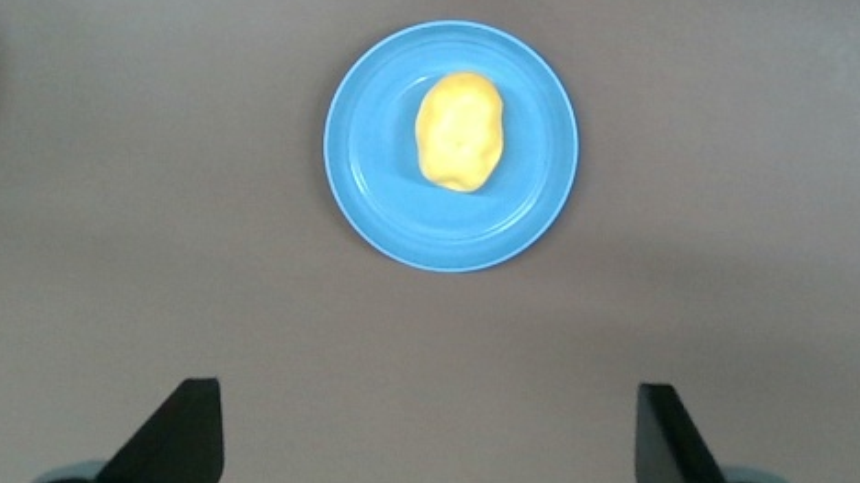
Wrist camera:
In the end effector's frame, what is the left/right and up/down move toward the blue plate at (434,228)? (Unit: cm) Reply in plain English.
The sideways and vertical offset from the gripper's axis to the blue plate at (434,228) is 2.4 cm left and 6.0 cm down.

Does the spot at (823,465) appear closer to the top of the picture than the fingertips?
No.

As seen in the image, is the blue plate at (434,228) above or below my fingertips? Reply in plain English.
In the image, the blue plate at (434,228) is above the fingertips.

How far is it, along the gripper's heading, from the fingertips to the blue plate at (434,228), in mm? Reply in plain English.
The blue plate at (434,228) lies ahead of the gripper tips, along the gripper axis, by 411 mm.

